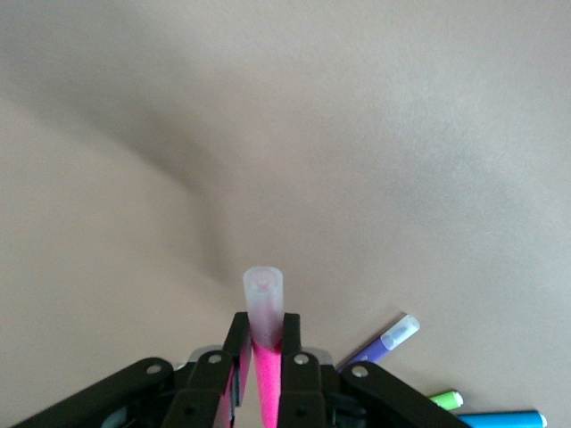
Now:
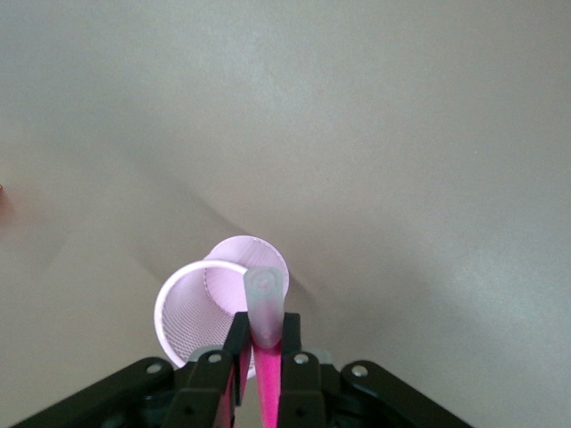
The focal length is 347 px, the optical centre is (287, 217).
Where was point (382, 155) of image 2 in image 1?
out of view
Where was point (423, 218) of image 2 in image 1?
out of view
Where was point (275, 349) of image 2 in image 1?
moved
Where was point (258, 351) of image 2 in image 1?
moved
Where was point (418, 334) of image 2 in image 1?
[54, 50]
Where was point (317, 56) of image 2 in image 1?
out of view
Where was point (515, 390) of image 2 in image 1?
[223, 139]
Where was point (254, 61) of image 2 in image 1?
out of view
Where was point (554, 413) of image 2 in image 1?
[279, 169]
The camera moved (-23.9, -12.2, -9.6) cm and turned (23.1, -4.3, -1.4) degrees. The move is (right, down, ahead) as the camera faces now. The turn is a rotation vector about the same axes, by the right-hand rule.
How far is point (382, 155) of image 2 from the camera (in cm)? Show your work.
Match in image 1: out of view, so can't triangulate
Depth ~ 30.0 cm
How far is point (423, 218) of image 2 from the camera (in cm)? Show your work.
Match in image 1: out of view, so can't triangulate
Depth ~ 30.6 cm
